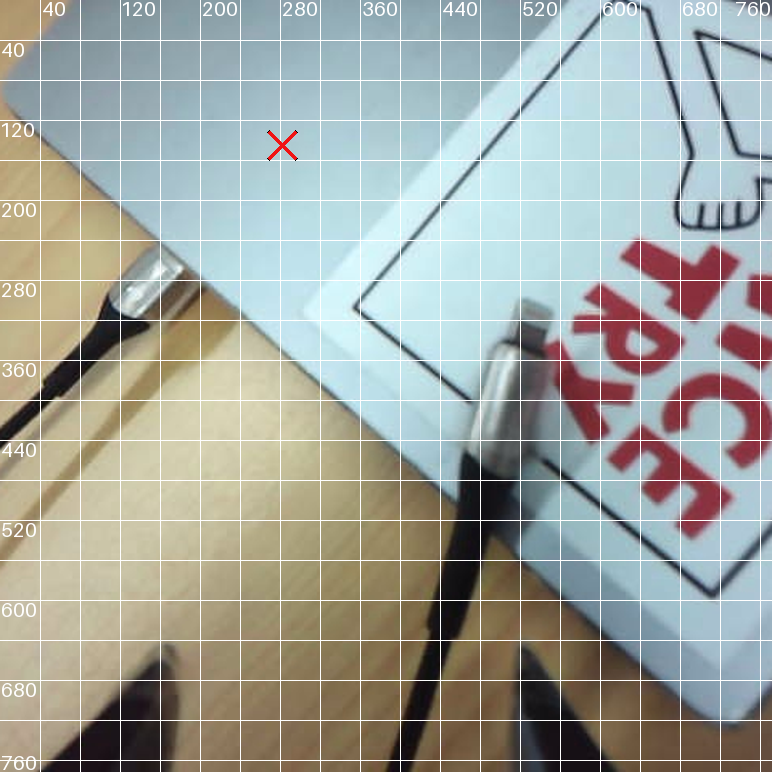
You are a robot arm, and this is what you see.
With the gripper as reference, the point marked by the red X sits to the left.
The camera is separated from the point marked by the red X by 156 mm.
